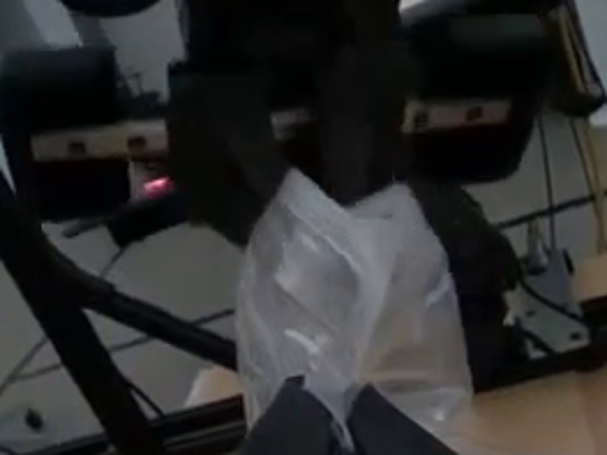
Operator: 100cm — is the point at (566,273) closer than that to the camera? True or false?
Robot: True
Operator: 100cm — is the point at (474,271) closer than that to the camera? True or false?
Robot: True
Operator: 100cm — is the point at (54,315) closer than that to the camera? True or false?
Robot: True
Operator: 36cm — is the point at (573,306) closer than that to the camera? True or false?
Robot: False
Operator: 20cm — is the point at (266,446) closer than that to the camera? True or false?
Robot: True
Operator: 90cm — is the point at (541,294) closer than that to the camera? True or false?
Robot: True
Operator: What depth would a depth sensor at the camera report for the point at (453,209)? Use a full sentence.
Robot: Measured from the camera, the point at (453,209) is 59.5cm away.
